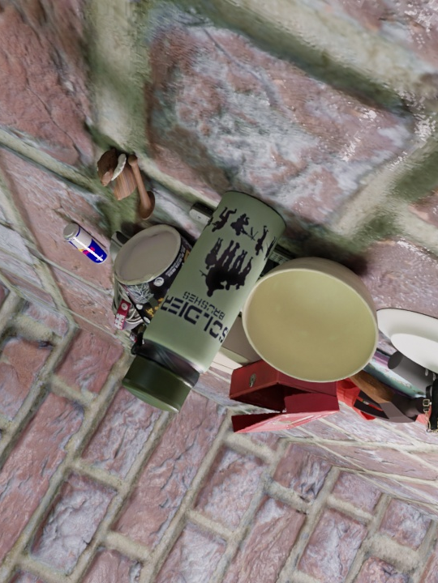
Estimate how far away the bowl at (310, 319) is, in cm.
83.0
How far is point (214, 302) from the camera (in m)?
0.726
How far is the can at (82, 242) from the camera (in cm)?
130.5
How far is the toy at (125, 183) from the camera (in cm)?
85.5
